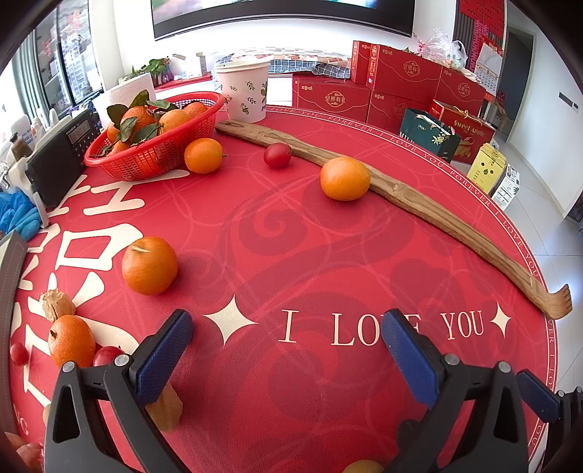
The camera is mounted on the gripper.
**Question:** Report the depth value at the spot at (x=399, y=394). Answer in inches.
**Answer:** Roughly 3.4 inches from the viewpoint.

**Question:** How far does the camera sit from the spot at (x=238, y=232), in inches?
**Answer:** The camera is 5.8 inches from the spot at (x=238, y=232).

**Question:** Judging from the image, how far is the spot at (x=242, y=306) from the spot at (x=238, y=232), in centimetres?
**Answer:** The distance is about 5.2 centimetres.

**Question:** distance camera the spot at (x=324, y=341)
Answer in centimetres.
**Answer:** That's 10.6 centimetres.

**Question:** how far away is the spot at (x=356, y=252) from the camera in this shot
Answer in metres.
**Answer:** Its depth is about 0.137 metres.

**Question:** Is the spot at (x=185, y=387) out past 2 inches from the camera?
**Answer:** yes

